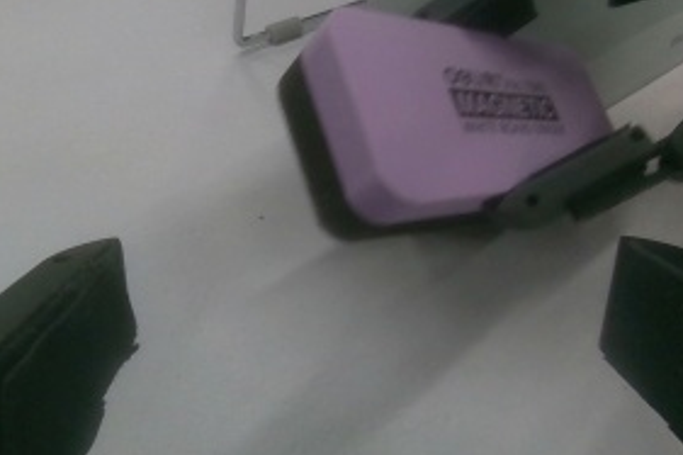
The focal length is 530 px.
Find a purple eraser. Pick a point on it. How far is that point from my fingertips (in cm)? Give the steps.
Where the fingertips would meet: at (358, 261), depth: about 11.4 cm
Purple eraser: at (450, 108), depth: about 13.3 cm
Forward = object depth - fingertip depth = 13.3 - 11.4 = 1.9 cm
Right of the fingertips: about 2.5 cm
Down from the fingertips: about -3.7 cm
Straight-line distance = sqrt(forward^2 + right^2 + down^2) = sqrt(1.9^2 + 2.5^2 + (-3.7)^2) = 4.9 cm
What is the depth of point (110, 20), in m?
0.296
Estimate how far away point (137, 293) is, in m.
0.168
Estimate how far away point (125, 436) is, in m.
0.137
